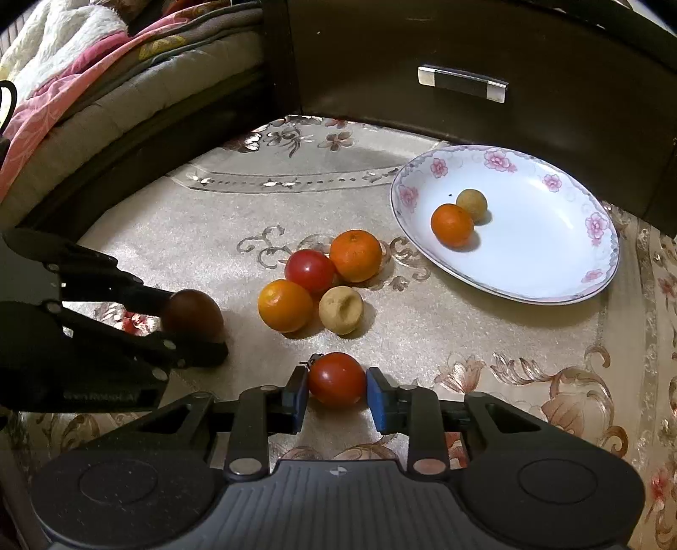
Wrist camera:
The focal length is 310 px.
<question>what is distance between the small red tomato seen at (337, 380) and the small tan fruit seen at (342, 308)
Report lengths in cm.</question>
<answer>5.6</answer>
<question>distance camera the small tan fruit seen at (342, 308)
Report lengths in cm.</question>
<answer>17.8</answer>
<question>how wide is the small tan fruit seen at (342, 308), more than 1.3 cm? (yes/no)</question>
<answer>Yes.</answer>
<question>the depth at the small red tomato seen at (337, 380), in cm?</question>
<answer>13.1</answer>
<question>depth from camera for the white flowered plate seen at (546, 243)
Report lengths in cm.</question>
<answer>20.4</answer>
